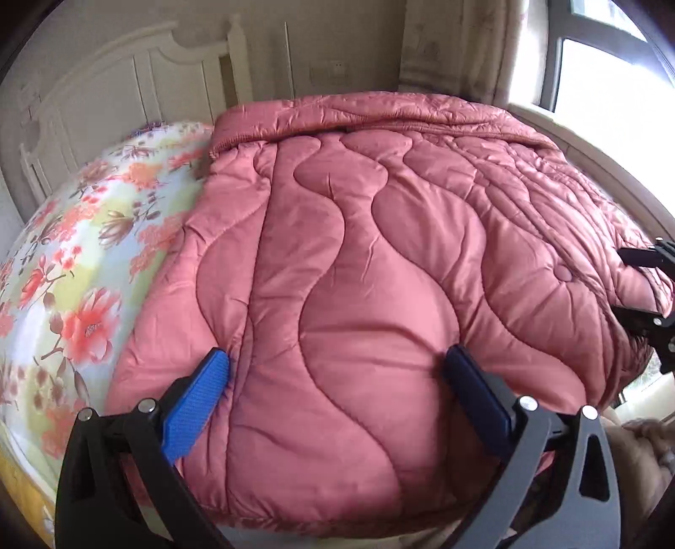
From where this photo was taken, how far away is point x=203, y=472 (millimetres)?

Around 68 millimetres

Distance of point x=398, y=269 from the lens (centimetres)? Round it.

Around 13 centimetres

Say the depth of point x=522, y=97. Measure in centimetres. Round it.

Around 45 centimetres

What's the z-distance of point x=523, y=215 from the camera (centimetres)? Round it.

Around 15 centimetres

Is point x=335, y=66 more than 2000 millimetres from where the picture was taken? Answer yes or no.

No

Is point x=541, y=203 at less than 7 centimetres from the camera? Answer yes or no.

No

